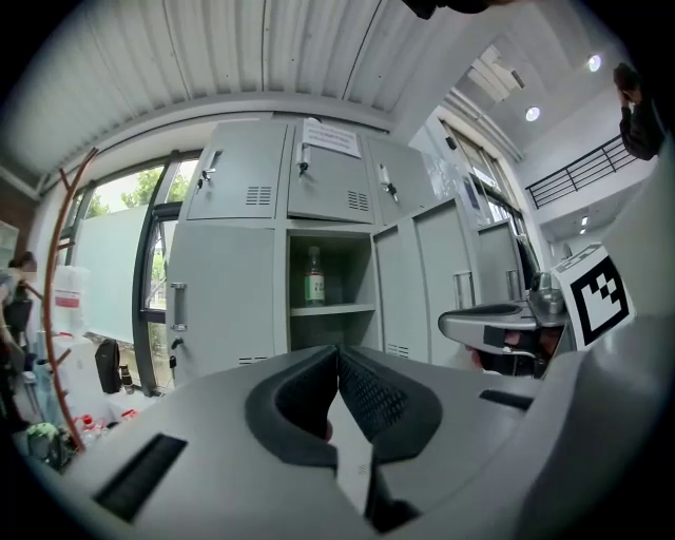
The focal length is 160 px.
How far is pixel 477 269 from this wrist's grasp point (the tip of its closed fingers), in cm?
26.8

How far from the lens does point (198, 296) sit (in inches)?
11.61

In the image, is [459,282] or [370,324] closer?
[459,282]

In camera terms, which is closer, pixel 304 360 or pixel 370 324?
pixel 304 360

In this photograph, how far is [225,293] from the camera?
323 millimetres

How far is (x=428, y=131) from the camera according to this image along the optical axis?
1.623 metres

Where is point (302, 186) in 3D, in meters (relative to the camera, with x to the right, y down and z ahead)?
(-0.094, -0.225, 0.408)

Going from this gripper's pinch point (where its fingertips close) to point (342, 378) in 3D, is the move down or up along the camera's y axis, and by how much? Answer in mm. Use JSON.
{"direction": "down", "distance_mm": 22}

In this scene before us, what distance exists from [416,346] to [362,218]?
369 millimetres

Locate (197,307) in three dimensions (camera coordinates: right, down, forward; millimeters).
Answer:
(-313, 90, 290)

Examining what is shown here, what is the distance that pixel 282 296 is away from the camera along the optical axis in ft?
1.222

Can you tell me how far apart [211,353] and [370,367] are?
0.397 meters

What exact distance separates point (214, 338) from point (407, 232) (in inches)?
20.11

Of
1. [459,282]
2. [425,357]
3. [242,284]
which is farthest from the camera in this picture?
[242,284]

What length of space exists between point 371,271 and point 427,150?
1.938 meters

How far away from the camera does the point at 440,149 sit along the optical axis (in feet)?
5.137

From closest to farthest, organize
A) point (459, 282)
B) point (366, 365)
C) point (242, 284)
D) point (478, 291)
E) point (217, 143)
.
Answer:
point (366, 365) < point (478, 291) < point (459, 282) < point (242, 284) < point (217, 143)

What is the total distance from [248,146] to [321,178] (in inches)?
11.71

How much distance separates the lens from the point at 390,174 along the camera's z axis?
1.780 ft

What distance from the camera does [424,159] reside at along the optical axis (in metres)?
0.634

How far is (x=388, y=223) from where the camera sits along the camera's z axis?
19.26 inches

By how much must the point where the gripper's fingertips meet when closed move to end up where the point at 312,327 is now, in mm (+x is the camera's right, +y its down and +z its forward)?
(-122, 238, 634)

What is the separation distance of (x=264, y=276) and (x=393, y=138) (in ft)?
6.069

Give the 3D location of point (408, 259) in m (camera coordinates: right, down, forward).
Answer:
(0.168, -0.018, 0.352)

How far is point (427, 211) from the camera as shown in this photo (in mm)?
313

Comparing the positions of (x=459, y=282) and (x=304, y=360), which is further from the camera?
(x=459, y=282)

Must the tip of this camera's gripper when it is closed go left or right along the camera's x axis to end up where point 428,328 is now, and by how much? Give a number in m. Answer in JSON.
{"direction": "right", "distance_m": 0.187}
